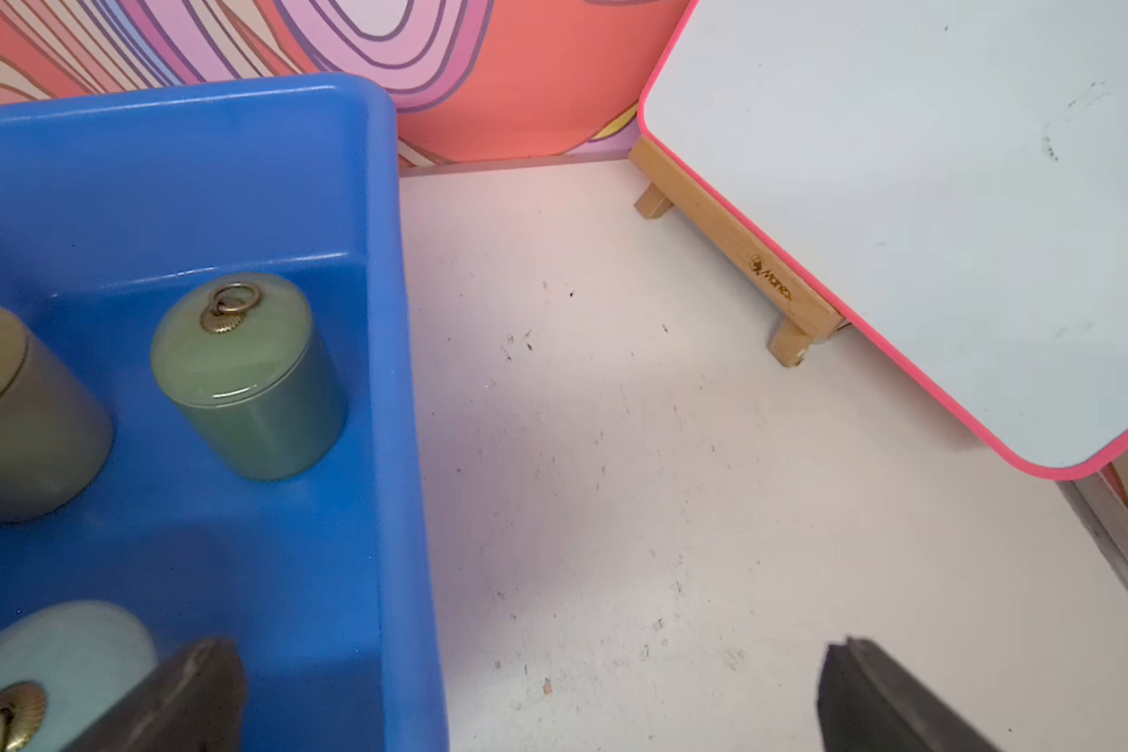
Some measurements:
Please report the distance between the lens and the green canister near (243, 371). (in centimetres)
29.8 centimetres
How long is the green canister near (243, 371) at its longest point (centimetres)?
11.1 centimetres
distance from camera to the tea canister near (10, 442) (centimetres)?
30.3 centimetres
